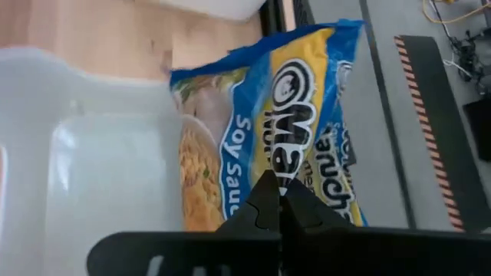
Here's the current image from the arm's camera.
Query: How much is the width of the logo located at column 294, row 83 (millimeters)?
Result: 15
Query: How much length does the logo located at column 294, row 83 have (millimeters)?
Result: 46
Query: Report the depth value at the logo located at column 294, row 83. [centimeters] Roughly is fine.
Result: 9
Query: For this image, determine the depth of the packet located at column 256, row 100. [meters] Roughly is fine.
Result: 0.12
